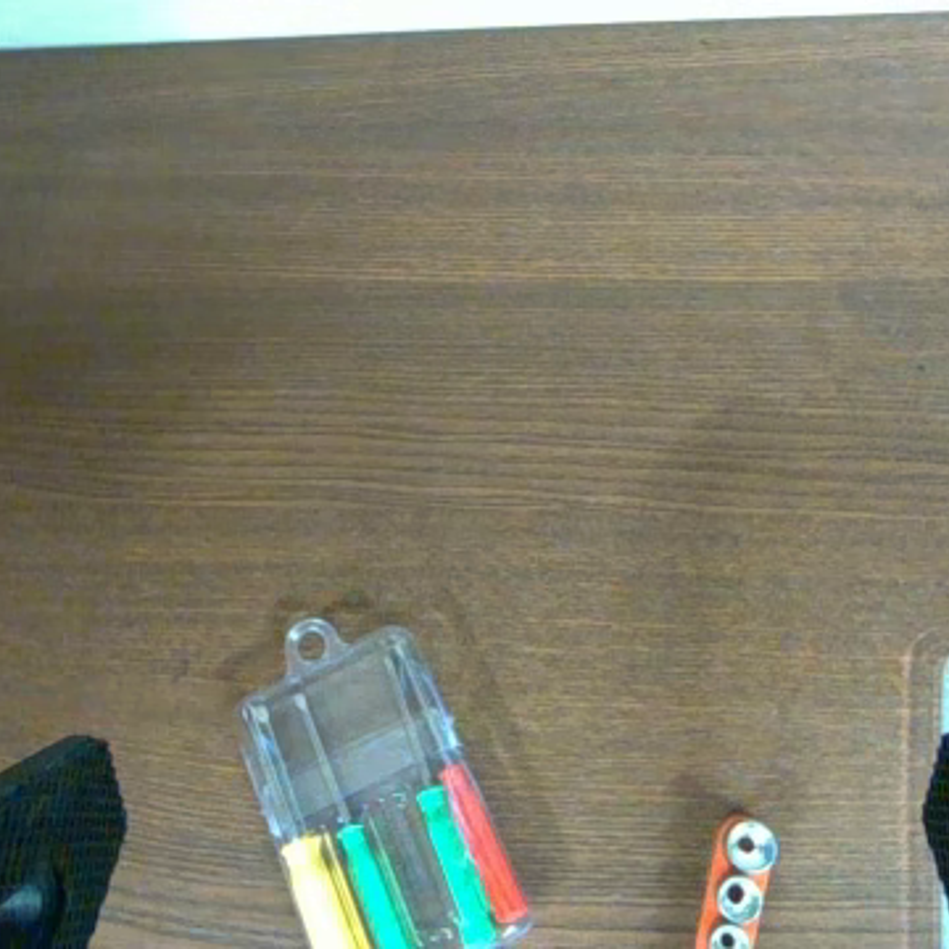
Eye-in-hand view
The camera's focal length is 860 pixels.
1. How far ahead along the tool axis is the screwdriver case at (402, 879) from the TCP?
Depth-wise, along the approach, the screwdriver case at (402, 879) lies in front of the fingers by 13.4cm.
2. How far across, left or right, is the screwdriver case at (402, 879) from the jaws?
Measured sideways from the fingers, the position of the screwdriver case at (402, 879) is 4.4cm left.
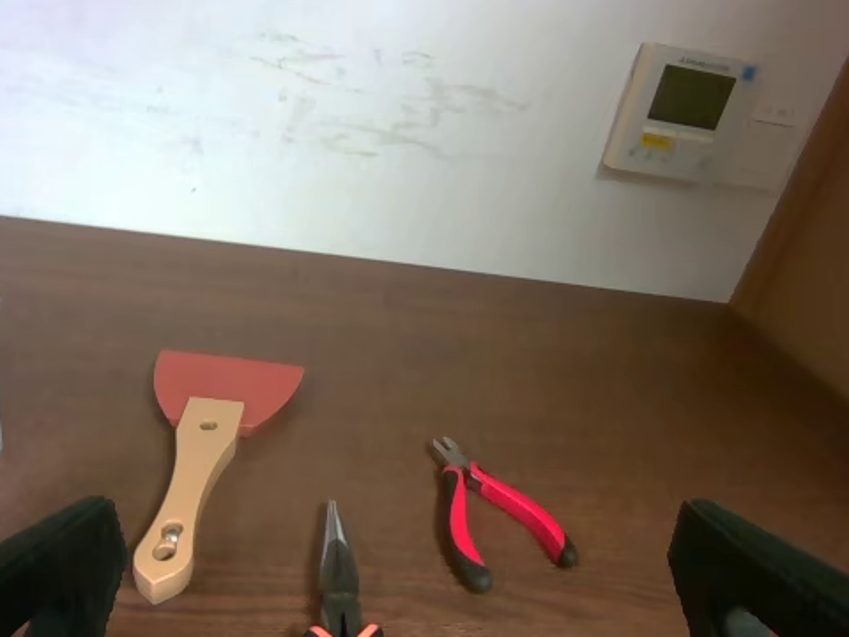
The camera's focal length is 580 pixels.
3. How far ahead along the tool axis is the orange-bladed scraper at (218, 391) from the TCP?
Depth-wise, along the approach, the orange-bladed scraper at (218, 391) lies in front of the fingers by 24.7cm.
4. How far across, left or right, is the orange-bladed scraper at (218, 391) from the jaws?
Measured sideways from the fingers, the position of the orange-bladed scraper at (218, 391) is 11.7cm left.
